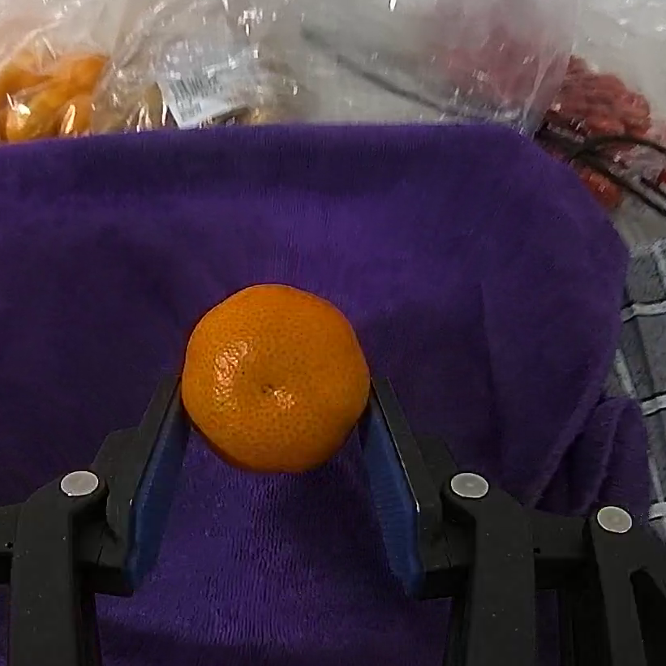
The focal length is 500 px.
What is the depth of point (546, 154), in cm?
17.4
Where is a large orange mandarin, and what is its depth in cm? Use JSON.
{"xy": [276, 371], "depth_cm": 9.9}
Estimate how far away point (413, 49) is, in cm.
19.4
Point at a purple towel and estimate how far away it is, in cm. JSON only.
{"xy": [51, 276], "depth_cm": 20.1}
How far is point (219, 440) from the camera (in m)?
0.099
